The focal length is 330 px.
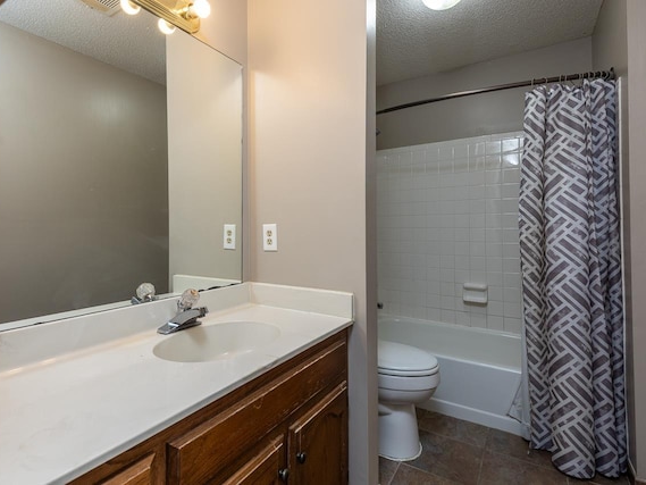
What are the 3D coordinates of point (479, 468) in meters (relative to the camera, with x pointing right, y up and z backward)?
(0.76, -1.10, -1.62)

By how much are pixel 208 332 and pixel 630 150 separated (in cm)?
192

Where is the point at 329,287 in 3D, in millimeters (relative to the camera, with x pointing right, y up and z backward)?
(25, -185, -1329)

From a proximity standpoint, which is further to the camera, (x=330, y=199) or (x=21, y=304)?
(x=330, y=199)

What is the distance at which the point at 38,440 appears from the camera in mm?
499

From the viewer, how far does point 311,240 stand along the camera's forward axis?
137 centimetres

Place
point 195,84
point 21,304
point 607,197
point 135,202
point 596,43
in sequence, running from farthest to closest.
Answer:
point 596,43 > point 607,197 > point 195,84 > point 135,202 > point 21,304

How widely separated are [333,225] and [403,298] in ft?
5.80

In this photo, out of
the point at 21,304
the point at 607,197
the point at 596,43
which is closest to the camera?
the point at 21,304

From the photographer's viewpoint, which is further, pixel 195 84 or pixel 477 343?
pixel 477 343

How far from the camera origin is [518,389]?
1926 millimetres

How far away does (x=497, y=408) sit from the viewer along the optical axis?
6.43ft

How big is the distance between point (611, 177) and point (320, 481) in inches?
73.4

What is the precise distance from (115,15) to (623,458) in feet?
9.16

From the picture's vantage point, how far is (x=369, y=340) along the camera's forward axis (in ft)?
4.30

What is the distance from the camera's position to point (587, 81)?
170cm

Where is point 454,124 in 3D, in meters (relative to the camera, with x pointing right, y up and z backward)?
(1.05, 0.95, -2.66)

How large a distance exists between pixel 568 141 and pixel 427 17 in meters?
1.12

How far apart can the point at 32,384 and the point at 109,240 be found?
0.49 m

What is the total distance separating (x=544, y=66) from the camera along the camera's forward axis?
2382mm

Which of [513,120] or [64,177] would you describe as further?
[513,120]

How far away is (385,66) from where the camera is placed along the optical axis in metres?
2.62

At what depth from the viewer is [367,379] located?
1.29 meters
